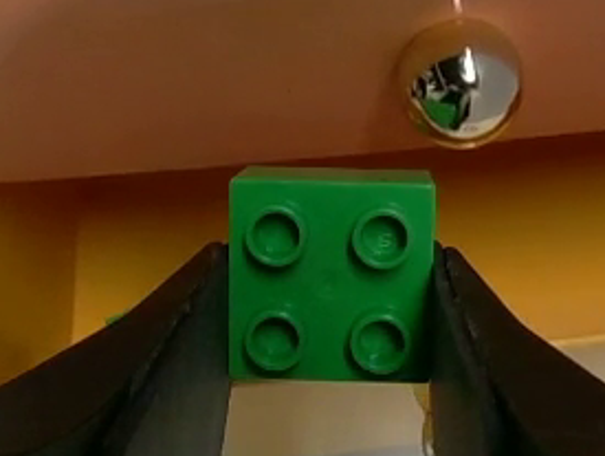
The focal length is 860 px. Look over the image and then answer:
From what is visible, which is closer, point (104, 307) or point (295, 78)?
point (295, 78)

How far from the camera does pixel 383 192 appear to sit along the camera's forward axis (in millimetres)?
132

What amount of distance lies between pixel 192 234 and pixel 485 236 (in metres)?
0.088

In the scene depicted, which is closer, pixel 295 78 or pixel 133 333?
pixel 133 333

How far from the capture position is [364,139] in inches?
7.10

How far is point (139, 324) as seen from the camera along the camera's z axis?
0.108 m

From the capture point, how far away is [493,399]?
84 millimetres

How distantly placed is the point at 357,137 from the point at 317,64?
0.084 ft

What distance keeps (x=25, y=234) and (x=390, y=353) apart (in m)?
0.125

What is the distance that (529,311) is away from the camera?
0.810 ft

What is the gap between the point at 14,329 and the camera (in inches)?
8.43

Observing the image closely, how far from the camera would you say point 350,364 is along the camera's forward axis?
134 mm

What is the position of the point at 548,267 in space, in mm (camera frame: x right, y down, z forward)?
(73, 12, 251)

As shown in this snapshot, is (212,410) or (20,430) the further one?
(212,410)

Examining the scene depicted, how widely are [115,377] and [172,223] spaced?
178 mm

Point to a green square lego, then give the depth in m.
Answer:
[333, 234], 0.132 m

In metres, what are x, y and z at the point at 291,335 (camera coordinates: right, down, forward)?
(-0.001, 0.016, 0.134)

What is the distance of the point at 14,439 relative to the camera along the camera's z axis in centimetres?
7.3
